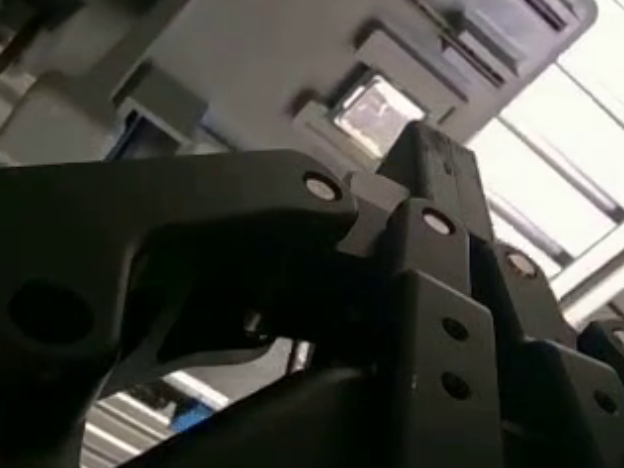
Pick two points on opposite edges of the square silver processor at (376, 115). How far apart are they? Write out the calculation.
Real span ≈ 3.3 cm
Endpoints: (354, 141), (398, 90)
Span in the image = sqrt((398 - 354)^2 + (141 - 90)^2) = 67 px
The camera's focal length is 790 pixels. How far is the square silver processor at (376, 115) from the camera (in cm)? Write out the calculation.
Depth = focal length * real span / span in the image = 790 * 3.3 / 67 = 38.9 cm
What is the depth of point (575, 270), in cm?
43.5
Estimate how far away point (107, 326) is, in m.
0.072
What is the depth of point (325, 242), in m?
0.108
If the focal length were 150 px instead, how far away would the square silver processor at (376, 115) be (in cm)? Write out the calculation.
Depth = focal length * real span / span in the image = 150 * 3.3 / 67 = 7.4 cm
